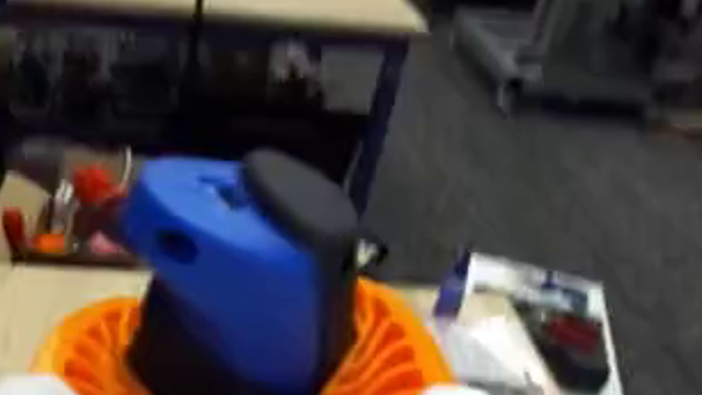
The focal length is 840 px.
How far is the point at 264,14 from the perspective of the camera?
2384 mm

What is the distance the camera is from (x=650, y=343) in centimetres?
272.7

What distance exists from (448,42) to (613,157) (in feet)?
4.356

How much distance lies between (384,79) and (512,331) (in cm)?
157.2

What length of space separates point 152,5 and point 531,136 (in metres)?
2.171

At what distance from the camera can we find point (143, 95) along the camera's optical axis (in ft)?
9.734

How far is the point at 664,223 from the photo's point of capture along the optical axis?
3476mm

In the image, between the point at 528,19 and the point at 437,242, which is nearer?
the point at 437,242

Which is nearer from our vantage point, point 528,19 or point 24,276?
point 24,276

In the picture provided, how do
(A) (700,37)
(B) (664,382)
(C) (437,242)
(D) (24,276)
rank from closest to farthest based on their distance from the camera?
(D) (24,276), (B) (664,382), (C) (437,242), (A) (700,37)

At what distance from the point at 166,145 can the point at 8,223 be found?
1532mm

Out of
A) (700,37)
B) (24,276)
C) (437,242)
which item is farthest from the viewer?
(700,37)

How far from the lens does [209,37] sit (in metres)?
2.395

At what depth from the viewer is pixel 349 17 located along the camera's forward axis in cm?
248.2

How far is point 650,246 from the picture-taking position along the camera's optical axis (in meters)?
3.297

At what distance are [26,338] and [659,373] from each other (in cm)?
215.2

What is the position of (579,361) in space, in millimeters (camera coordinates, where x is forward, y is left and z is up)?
(1452, -374, -275)

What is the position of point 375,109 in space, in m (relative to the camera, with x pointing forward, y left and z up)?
(2.622, -0.065, 0.266)

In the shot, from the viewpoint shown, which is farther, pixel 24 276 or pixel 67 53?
pixel 67 53

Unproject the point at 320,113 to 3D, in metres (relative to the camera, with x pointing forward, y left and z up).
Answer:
(2.658, 0.102, 0.259)

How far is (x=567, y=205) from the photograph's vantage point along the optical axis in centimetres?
344.4

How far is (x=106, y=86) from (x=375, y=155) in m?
1.015

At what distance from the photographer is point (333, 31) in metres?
2.448
